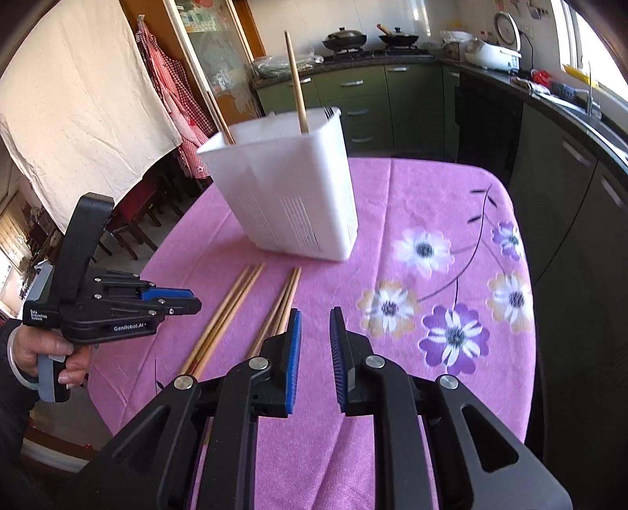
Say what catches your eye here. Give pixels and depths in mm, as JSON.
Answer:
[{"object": "chopsticks", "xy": [285, 302], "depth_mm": 258}, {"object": "holder", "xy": [291, 196], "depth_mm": 213}]

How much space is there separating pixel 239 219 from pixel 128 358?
26.9cm

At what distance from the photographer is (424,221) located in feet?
0.922

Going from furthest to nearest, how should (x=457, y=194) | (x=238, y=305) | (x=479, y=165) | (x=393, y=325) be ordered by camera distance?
(x=479, y=165), (x=457, y=194), (x=238, y=305), (x=393, y=325)

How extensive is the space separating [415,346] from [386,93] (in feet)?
5.345

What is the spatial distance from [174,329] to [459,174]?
0.482 m

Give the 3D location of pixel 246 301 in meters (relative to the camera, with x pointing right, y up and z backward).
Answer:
(-0.077, -0.050, -0.275)

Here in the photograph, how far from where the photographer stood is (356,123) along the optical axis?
1482 millimetres

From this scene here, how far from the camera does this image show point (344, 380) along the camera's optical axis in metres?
0.074

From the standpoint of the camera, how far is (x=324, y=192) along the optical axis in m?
0.195

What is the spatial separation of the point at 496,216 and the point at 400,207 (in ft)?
0.461

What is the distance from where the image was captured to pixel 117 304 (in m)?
0.145

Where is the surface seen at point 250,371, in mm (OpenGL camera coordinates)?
(-21, -38, -74)

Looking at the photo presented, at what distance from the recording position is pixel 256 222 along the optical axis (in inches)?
10.57

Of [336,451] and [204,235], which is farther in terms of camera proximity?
[204,235]

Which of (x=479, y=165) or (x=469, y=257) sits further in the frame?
(x=479, y=165)

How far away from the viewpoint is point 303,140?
0.517 ft

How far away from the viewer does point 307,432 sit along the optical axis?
0.168 metres
